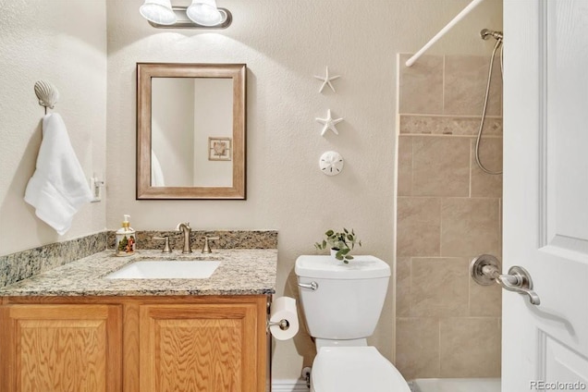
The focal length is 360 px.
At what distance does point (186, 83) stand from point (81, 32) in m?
0.52

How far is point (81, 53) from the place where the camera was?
5.56ft

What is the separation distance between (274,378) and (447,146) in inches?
62.9

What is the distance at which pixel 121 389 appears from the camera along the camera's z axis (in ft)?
3.81

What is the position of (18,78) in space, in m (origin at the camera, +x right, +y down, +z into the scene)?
(-1.00, -0.43, 1.29)

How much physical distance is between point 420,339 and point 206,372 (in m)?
1.29

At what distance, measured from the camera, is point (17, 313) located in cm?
114

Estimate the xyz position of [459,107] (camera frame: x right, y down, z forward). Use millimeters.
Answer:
(911, -487, 1966)

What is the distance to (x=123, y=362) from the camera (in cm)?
116

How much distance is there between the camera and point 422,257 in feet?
6.44

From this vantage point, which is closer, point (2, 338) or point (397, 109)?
point (2, 338)

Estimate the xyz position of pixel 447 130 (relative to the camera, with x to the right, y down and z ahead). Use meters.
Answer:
(0.85, -0.36, 1.96)

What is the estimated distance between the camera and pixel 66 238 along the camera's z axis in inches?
61.7

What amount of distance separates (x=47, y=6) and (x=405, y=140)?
5.74 feet

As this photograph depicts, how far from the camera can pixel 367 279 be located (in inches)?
66.1

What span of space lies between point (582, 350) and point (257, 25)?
1.94 metres

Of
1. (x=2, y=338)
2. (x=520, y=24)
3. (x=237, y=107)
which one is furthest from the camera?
(x=237, y=107)

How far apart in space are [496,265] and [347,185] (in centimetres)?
84

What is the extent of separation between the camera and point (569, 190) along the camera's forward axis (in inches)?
25.6

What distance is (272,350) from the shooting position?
1.94 m

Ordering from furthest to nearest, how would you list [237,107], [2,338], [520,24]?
[237,107]
[2,338]
[520,24]

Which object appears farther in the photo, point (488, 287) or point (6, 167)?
point (488, 287)
